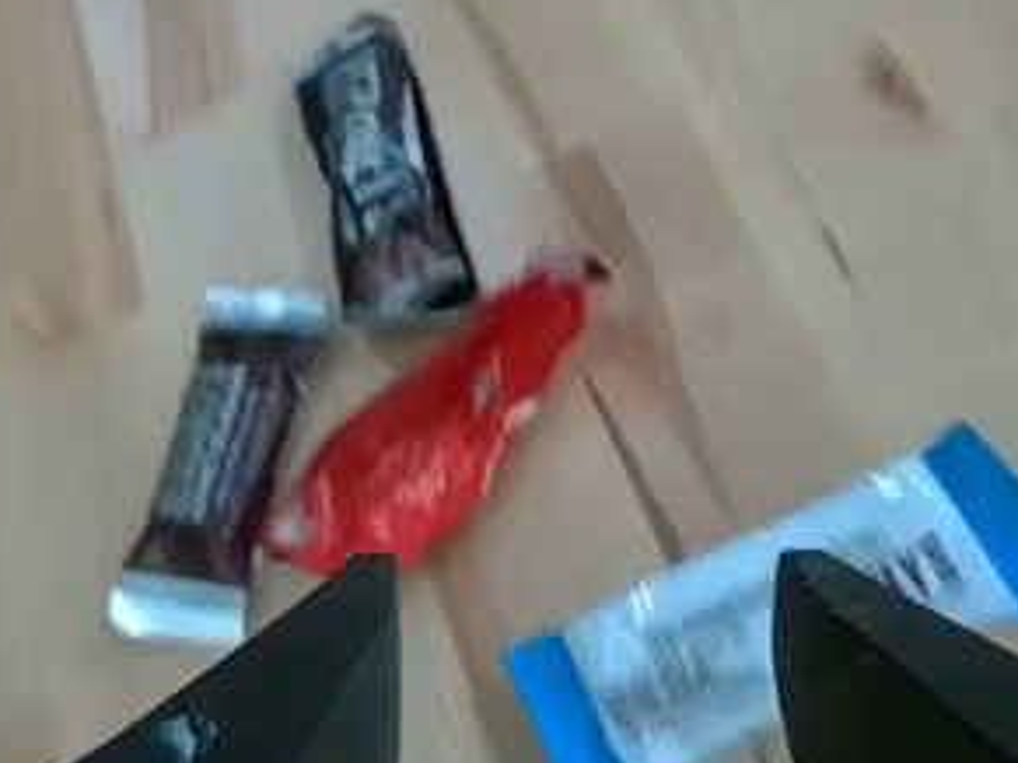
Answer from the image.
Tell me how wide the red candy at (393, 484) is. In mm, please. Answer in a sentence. A gripper closing on the red candy at (393, 484) needs an opening of about 24 millimetres.
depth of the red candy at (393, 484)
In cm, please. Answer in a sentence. In this image, the depth of the red candy at (393, 484) is roughly 21.6 centimetres.
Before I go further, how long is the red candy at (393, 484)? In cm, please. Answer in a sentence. Judging from the image, the red candy at (393, 484) is about 7.6 centimetres long.
